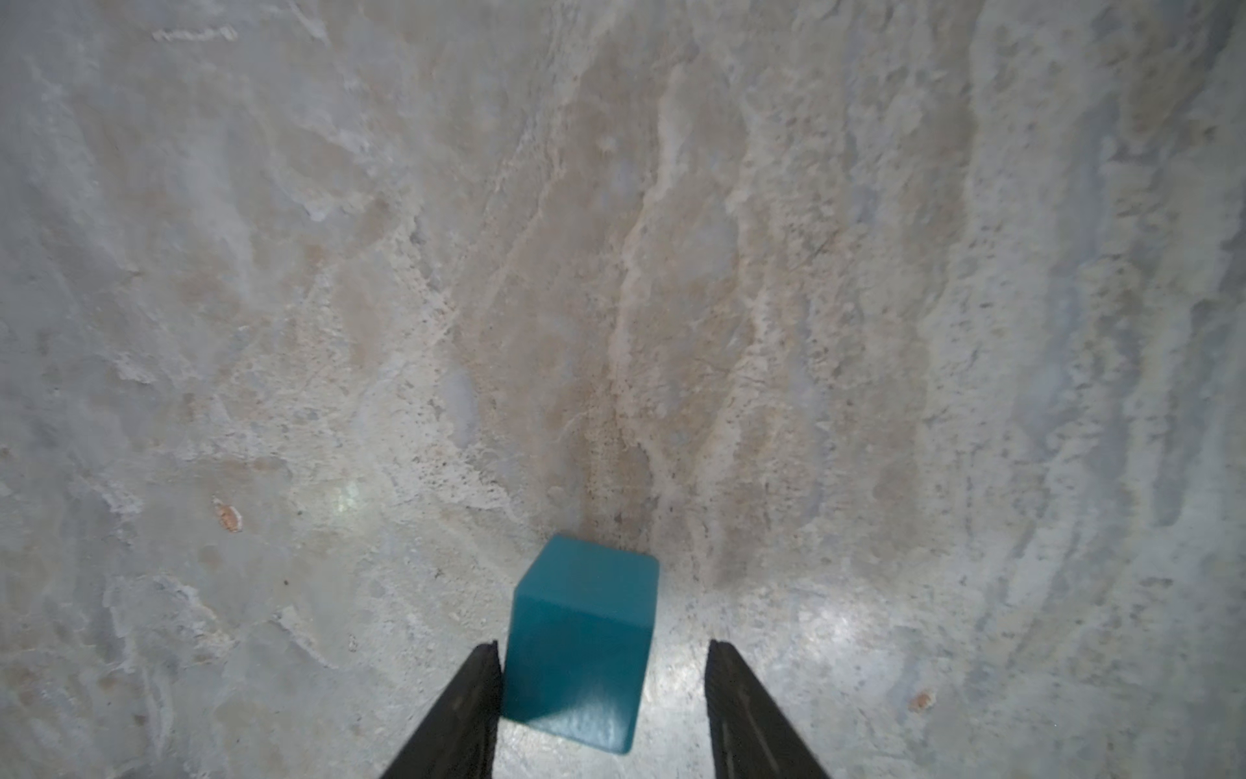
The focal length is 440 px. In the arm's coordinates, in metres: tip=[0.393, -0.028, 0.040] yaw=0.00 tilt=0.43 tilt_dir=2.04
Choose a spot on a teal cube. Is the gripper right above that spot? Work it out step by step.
Teal cube: at (586, 593)
Going straight down, the gripper lands at: (595, 670)
Error right in the picture: about -0.002 m
Error up in the picture: about 0.015 m
Picture right, in the arm's axes = (cos(yaw), sin(yaw)) = (cos(0.00), sin(0.00)) = (1.000, 0.000)
Picture up, in the arm's axes = (-sin(yaw), cos(yaw)) = (0.000, 1.000)
Move = error right * picture right + error up * picture up = -0.002 * (1.000, 0.000) + 0.015 * (0.000, 1.000) = (-0.002, 0.015) m
New position = tip + move = (0.393, -0.028) + (-0.002, 0.015) = (0.391, -0.013) m
Length of the move = sqrt((-0.002)^2 + 0.015^2) = 0.015 m
Lined up (within 0.02 m)? 0.015 < 0.02, so yes
